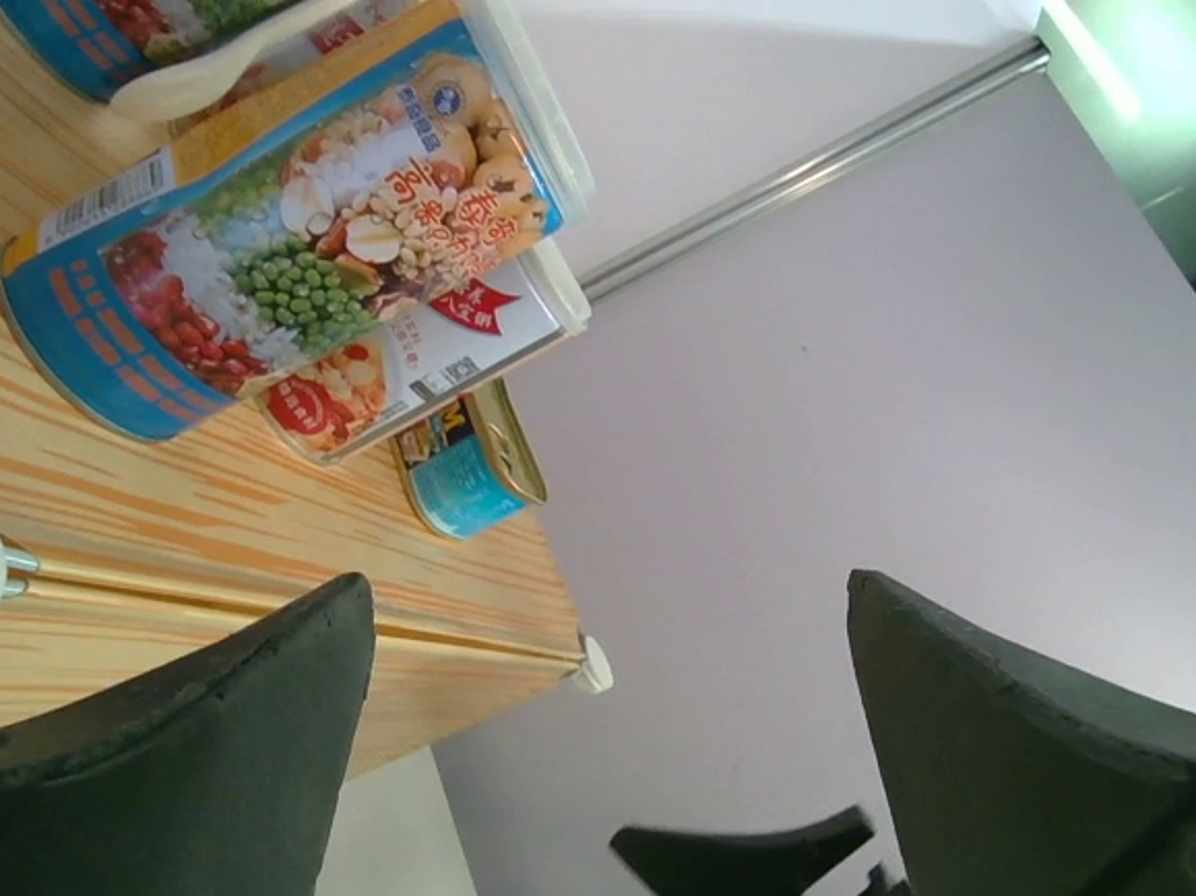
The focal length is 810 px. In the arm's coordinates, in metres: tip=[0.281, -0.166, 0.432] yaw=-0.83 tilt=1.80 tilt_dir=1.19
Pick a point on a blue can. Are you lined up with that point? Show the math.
Blue can: at (263, 267)
Going straight down, the gripper lands at: (172, 803)
Offset right in the image ~ -0.087 m (measured in the arm's xy plane; from this camera angle, the point appears right of the landing spot)
Offset up in the image ~ 0.070 m
Image right, in the arm's axes = (cos(yaw), sin(yaw)) = (cos(-0.83), sin(-0.83)) = (0.675, -0.738)
Image up, in the arm's axes = (-sin(yaw), cos(yaw)) = (0.738, 0.675)
Move = offset right * image right + offset up * image up = -0.087 * (0.675, -0.738) + 0.070 * (0.738, 0.675) = (-0.007, 0.111) m
New position = tip + move = (0.281, -0.166) + (-0.007, 0.111) = (0.274, -0.055) m
Length of the move = sqrt((-0.007)**2 + 0.111**2) = 0.111 m
Lined up (within 0.02 m)? 0.111 >= 0.02, so no
